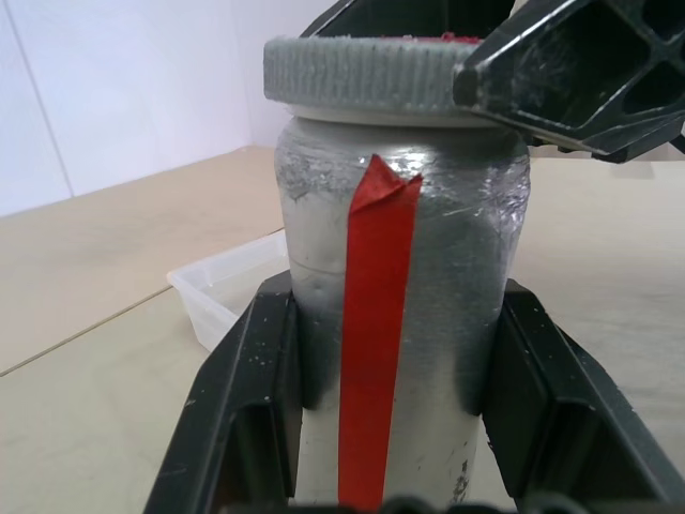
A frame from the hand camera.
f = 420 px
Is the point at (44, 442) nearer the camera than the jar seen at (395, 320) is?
no
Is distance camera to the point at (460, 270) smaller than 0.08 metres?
yes
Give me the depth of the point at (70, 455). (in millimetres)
roughly 180 millimetres
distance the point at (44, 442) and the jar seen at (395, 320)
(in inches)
roughly 8.1 inches
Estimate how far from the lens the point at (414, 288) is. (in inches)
roughly 2.5 inches
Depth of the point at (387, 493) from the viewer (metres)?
roughly 0.082 metres
